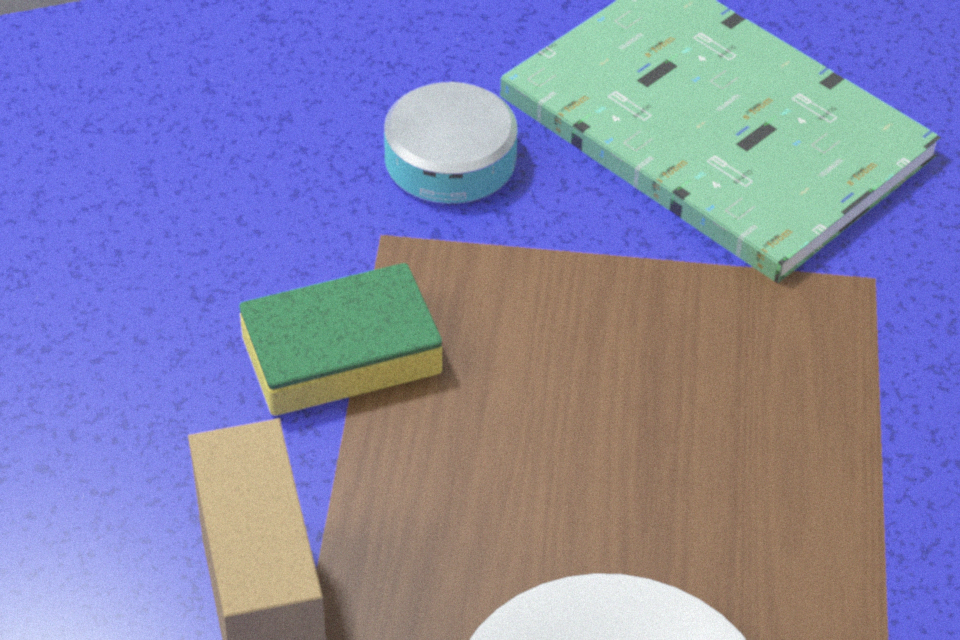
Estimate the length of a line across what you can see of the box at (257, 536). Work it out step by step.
Physical size ≈ 5.1 cm
Endpoints: (204, 547), (305, 527)
Apparent size = √((305 − 204)² + (547 − 527)²) = 103 px
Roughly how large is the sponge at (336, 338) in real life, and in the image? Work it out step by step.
Physical size ≈ 10.8 cm
Endpoints: (251, 360), (430, 315)
Apparent size = √((430 − 251)² + (360 − 315)²) = 185 px
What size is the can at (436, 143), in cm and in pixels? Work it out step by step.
Physical size ≈ 8.3 cm
Endpoints: (385, 143), (516, 143)
Apparent size = 516 − 385 = 131 px
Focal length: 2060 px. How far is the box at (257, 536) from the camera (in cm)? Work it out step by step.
Depth = focal length × physical size ÷ apparent size = 2060 × 5.1 ÷ 103 = 102.0 cm
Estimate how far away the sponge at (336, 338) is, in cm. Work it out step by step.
Depth = focal length × physical size ÷ apparent size = 2060 × 10.8 ÷ 185 = 120.3 cm
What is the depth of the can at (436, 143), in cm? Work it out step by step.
Depth = focal length × physical size ÷ apparent size = 2060 × 8.3 ÷ 131 = 130.5 cm
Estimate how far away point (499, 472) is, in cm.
116.7
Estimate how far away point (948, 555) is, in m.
1.14
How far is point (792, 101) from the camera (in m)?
1.36
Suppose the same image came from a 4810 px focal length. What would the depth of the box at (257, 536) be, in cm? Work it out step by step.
Depth = focal length × physical size ÷ apparent size = 4810 × 5.1 ÷ 103 = 238.2 cm
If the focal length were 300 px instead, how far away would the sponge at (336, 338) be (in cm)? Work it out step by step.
Depth = focal length × physical size ÷ apparent size = 300 × 10.8 ÷ 185 = 17.5 cm
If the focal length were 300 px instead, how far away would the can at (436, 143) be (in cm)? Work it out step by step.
Depth = focal length × physical size ÷ apparent size = 300 × 8.3 ÷ 131 = 19.0 cm
